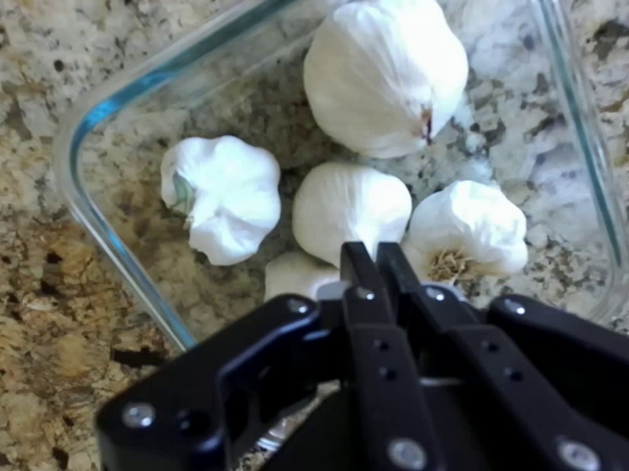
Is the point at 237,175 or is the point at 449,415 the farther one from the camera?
the point at 237,175

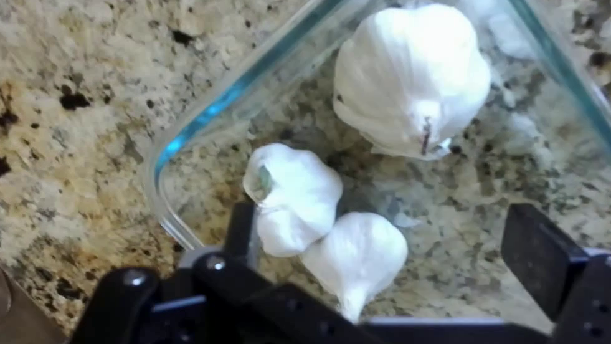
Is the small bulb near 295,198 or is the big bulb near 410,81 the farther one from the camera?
the small bulb

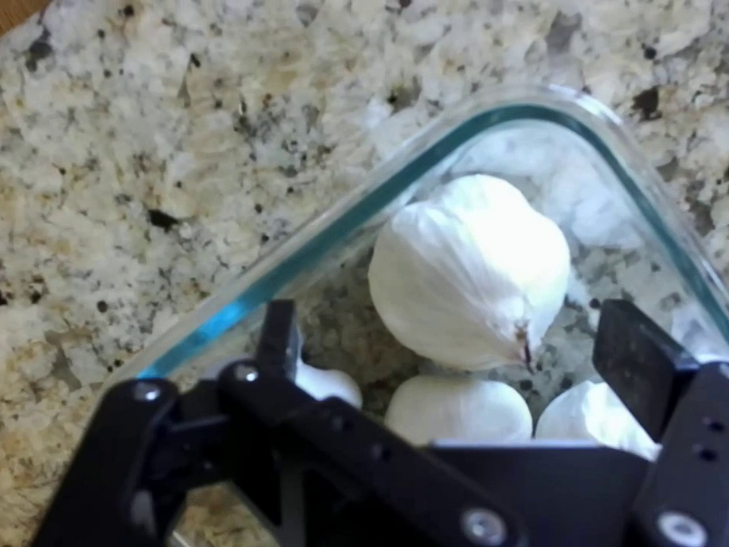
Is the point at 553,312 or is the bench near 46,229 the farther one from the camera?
the bench near 46,229

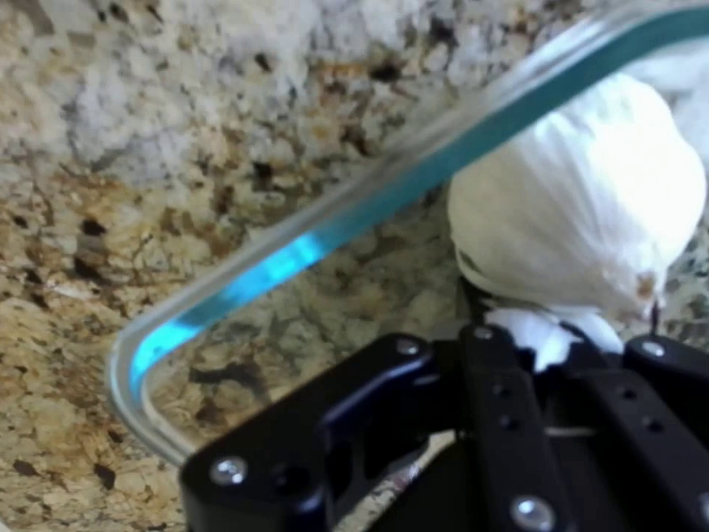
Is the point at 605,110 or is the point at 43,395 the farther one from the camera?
the point at 43,395

